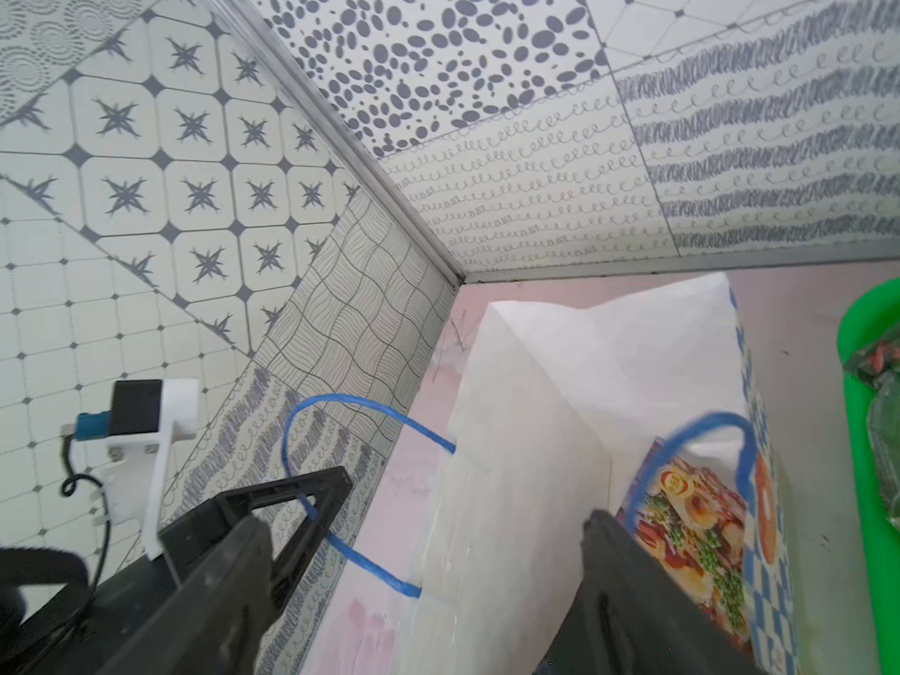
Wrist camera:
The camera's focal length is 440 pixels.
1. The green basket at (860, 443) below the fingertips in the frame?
no
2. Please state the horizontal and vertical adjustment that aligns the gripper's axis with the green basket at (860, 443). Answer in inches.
right by 12 inches / down by 5 inches
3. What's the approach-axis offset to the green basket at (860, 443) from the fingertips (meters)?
0.16 meters
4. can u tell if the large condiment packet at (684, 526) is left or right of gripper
right
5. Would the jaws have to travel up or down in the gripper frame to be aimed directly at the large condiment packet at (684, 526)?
down
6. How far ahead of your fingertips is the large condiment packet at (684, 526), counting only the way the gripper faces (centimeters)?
14 centimeters
